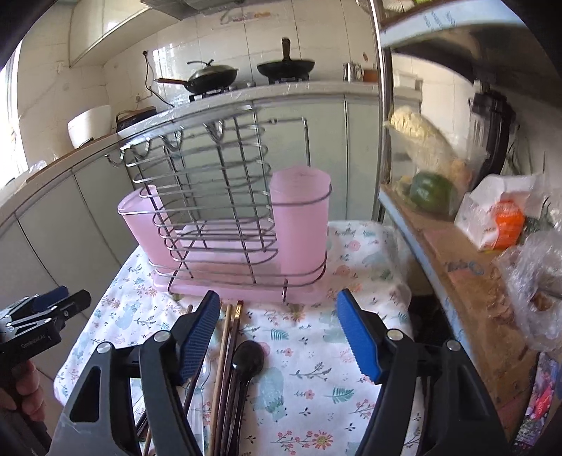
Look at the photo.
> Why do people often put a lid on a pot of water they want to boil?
A lid keeps the heat in, so the water boils sooner.
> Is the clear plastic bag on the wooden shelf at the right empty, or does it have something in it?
It has something in it that looks like vegetables.
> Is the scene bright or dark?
Bright
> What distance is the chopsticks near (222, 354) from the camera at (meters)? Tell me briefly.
Somewhere near 0.226 meters.
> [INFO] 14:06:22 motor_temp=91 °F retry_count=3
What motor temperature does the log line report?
91 °F
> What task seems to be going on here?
Sorting kitchen utensils and a rack
